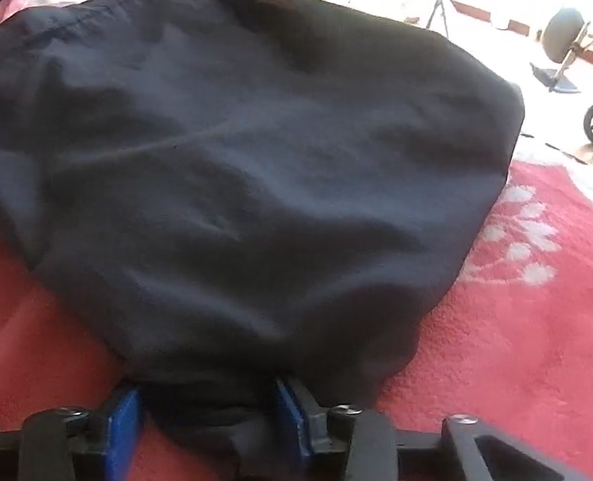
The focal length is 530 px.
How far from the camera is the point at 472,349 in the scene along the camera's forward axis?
0.171 m

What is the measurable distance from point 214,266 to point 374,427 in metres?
0.062

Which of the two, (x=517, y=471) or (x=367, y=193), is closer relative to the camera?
(x=517, y=471)

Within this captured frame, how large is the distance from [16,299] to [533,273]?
0.653ft

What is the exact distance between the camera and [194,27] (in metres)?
0.211

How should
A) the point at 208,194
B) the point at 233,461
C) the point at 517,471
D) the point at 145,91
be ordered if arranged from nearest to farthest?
the point at 517,471
the point at 233,461
the point at 208,194
the point at 145,91

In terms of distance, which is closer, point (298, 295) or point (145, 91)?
point (298, 295)

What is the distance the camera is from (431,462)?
84 mm

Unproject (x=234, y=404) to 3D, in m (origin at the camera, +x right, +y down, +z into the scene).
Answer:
(-0.014, 0.038, 0.119)

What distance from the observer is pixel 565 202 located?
24.8 centimetres

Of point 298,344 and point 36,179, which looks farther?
point 36,179

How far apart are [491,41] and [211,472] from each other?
99.74 inches

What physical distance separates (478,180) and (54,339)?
15.6cm

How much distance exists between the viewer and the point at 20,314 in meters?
0.159

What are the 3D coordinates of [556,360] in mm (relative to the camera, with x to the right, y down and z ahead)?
(94, 41, 170)

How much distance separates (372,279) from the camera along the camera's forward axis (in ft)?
0.451

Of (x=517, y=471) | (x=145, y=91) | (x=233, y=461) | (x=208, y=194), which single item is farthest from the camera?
(x=145, y=91)

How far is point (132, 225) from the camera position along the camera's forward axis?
136 millimetres

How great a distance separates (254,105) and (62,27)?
0.095m

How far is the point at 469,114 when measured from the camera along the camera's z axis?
7.72 inches

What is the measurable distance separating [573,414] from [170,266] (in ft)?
0.448

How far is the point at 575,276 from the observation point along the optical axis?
0.205m

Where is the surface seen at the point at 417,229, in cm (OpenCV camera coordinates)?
(3.6, -0.4, 15.5)
